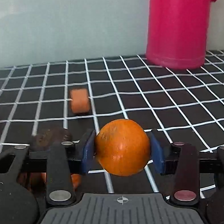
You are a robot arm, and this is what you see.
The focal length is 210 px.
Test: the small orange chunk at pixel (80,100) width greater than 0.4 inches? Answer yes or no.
Yes.
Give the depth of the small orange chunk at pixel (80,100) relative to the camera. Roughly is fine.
10 inches.
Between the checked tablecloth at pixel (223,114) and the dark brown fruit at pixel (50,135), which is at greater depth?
The checked tablecloth.
